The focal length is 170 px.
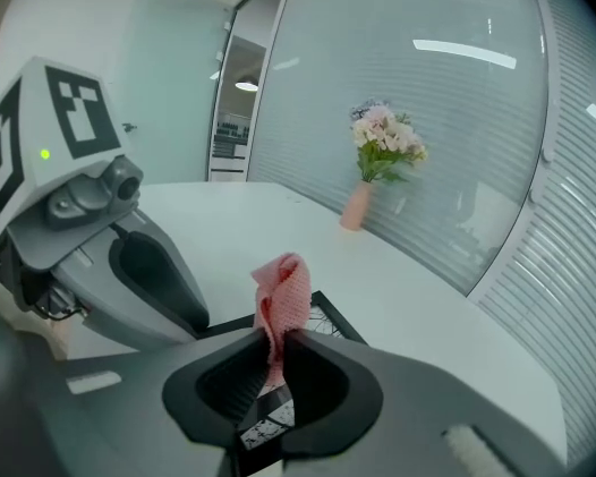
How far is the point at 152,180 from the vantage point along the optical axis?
123.7 centimetres

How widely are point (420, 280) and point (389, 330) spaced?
197 millimetres

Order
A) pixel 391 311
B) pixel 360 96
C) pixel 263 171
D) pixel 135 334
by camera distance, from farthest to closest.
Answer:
pixel 263 171 → pixel 360 96 → pixel 391 311 → pixel 135 334

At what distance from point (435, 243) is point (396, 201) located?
0.150m

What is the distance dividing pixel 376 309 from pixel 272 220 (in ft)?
0.878

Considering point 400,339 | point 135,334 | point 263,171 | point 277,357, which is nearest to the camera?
point 135,334

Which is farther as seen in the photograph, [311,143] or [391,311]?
[311,143]

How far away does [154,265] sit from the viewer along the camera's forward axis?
0.324 ft

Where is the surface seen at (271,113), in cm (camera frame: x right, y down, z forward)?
(-11.5, -60.9, 72.3)

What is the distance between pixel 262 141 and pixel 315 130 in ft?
1.132

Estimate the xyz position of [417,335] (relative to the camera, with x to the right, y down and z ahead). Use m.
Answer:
(0.167, 0.131, 0.194)

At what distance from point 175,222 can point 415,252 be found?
0.567 meters

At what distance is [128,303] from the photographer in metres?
0.061

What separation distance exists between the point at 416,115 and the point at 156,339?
60.2 cm

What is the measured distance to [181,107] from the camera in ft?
3.630

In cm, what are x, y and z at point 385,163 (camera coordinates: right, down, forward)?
(17.9, -15.0, 31.7)

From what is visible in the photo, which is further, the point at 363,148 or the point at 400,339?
the point at 363,148

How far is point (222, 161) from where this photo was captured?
1.986 meters

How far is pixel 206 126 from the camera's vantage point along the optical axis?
1.340 metres

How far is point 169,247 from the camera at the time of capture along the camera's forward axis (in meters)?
0.116

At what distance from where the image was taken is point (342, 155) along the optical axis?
20.95 inches

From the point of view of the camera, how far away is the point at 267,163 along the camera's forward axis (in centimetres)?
80.1
